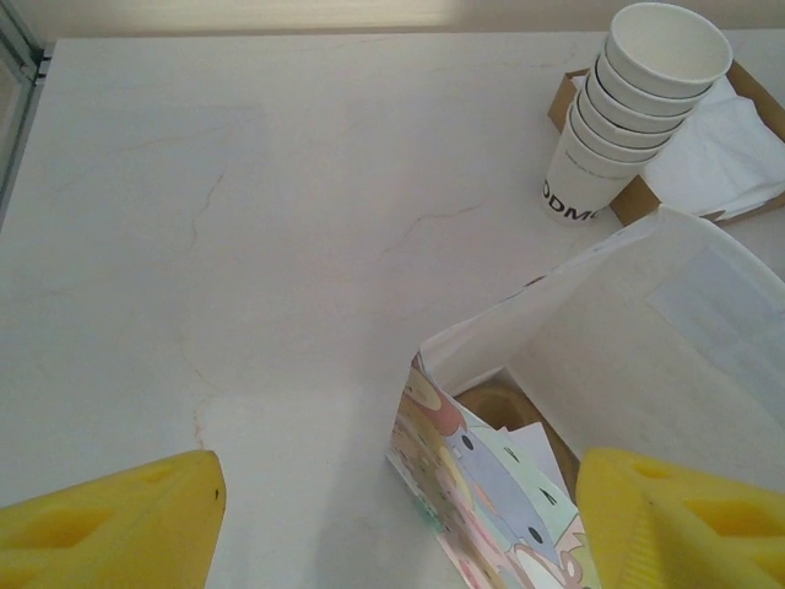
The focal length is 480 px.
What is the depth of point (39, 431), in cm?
38.0
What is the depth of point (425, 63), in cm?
59.7
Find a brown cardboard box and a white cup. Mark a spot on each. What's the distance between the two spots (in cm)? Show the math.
Brown cardboard box: pixel (635, 201), depth ≈ 47.6 cm
White cup: pixel (666, 49), depth ≈ 34.5 cm
Offset across the image ≈ 9.6 cm
Depth offset = 47.6 − 34.5 = 13.1 cm
Straight-line distance = √(offset across the image² + depth offset²) = √(9.6² + 13.1²) = 16.2 cm
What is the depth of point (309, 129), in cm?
53.7
